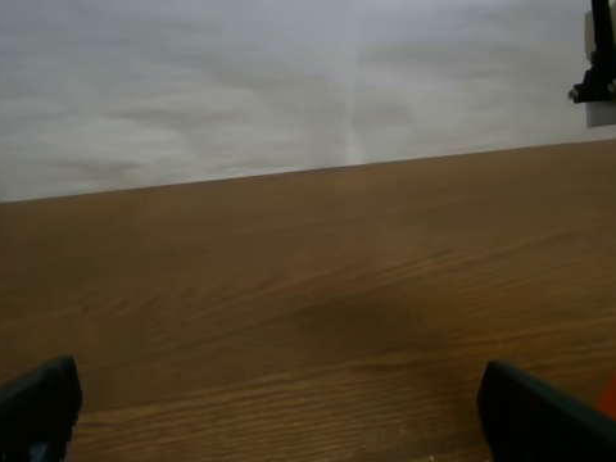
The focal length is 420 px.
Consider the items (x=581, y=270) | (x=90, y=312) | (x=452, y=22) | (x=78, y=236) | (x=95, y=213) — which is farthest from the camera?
(x=452, y=22)

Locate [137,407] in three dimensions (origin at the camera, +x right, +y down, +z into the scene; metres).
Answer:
(-0.120, 0.125, 0.283)

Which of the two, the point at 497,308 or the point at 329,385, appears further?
the point at 497,308

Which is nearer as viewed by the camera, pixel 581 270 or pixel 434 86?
pixel 581 270

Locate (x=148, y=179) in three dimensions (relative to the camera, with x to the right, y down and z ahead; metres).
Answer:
(-0.240, -0.078, 0.607)

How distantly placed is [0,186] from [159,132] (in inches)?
9.34

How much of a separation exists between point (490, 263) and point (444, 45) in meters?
0.36

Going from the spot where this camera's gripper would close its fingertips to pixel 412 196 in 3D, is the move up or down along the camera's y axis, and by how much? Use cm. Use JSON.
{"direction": "up", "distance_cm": 8.3}

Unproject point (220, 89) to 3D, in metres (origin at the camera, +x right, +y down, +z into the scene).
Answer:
(-0.124, -0.198, 0.573)

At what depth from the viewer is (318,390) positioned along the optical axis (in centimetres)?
30.2

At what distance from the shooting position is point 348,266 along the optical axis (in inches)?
17.40

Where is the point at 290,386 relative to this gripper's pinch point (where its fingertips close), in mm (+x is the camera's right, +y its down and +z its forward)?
(-6, 79, 209)

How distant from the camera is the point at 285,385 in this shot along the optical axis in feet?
1.00

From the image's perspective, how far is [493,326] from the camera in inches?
14.43

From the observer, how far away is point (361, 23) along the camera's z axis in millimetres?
583

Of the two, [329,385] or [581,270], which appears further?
[581,270]

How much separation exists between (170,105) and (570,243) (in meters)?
0.53

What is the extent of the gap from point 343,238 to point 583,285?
23.9cm

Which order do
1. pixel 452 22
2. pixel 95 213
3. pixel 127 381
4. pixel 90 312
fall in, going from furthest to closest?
pixel 452 22 → pixel 95 213 → pixel 90 312 → pixel 127 381

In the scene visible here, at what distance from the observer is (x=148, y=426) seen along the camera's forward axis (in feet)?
0.89

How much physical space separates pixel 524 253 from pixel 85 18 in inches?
22.81

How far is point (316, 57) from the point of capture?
1.928 feet

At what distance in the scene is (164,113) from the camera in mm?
568

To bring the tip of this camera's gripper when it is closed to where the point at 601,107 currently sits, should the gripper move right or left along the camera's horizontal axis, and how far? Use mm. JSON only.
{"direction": "right", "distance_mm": 145}

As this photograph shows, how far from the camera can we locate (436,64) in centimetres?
64.6

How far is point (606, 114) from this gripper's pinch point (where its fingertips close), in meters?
0.20

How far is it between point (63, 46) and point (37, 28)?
0.105 ft
